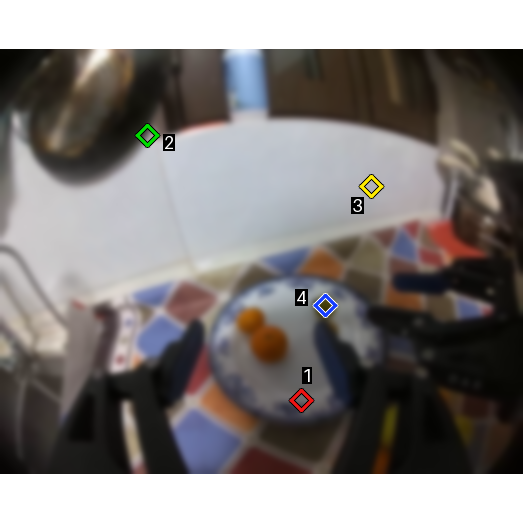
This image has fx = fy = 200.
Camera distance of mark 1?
6.6 in
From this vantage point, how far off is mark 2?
7.2 in
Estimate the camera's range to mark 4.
9.7 in
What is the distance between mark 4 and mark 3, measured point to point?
10.1 in
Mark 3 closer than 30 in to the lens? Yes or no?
yes
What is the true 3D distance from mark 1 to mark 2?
13.9 in
